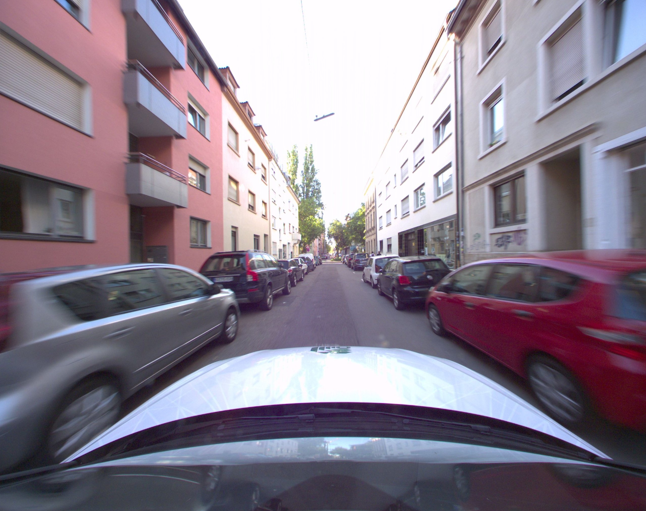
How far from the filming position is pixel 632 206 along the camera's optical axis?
5.07m

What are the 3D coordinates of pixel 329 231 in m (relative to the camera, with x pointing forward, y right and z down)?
(60.81, 1.83, -6.05)

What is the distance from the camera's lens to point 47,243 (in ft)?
17.9

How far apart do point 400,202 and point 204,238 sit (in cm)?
1496

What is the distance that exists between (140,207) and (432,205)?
1395cm

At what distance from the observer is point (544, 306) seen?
234 centimetres

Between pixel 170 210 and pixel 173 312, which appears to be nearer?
pixel 173 312

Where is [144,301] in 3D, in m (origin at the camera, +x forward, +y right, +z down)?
(3.04, -2.18, 0.56)

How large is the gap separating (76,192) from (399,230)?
19.2 metres

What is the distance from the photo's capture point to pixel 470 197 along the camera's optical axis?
9.85 metres

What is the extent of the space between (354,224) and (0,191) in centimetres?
5283

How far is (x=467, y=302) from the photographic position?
3547mm

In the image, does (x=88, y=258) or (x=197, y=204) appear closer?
(x=88, y=258)

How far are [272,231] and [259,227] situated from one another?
4614 millimetres

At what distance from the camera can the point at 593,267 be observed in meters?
2.10

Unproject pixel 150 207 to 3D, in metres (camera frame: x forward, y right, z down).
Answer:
(9.79, -6.81, -1.87)

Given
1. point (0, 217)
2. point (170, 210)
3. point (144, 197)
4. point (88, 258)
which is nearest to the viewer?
point (0, 217)

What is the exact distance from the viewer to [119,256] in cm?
723

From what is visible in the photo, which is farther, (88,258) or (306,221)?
(306,221)

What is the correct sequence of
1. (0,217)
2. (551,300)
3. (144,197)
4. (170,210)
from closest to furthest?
(551,300), (0,217), (144,197), (170,210)

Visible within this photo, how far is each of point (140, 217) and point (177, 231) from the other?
145cm

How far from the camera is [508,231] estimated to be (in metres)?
7.81

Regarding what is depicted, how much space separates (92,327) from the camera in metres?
2.02
